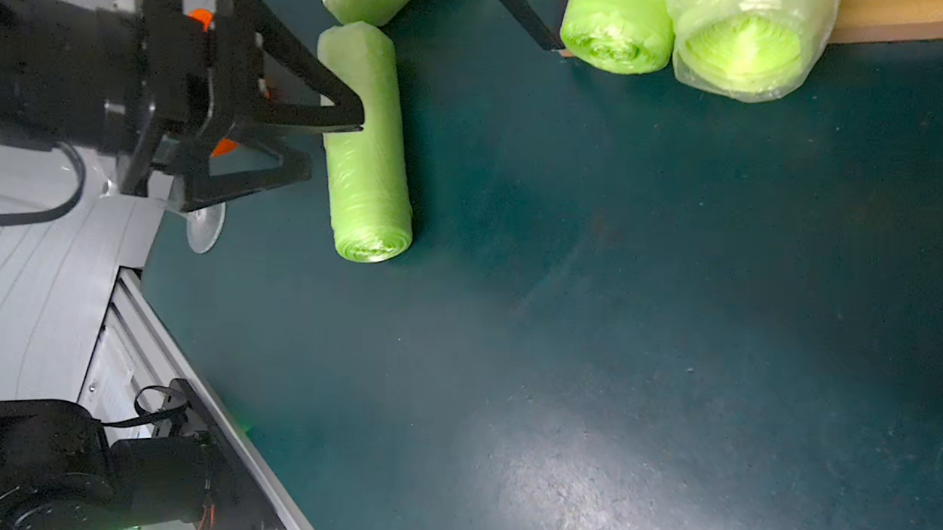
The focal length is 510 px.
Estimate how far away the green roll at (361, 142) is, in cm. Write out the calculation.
Actual span ~ 5.0 cm
Endpoints: (325, 145), (402, 139)
Span in pixels = sqrt((402 - 325)**2 + (145 - 139)**2) = 77 px
Depth = focal length * actual span / span in pixels = 510 * 5.0 / 77 = 33.1 cm
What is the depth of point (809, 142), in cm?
21.3
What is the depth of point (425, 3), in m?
0.359
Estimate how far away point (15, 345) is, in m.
0.553
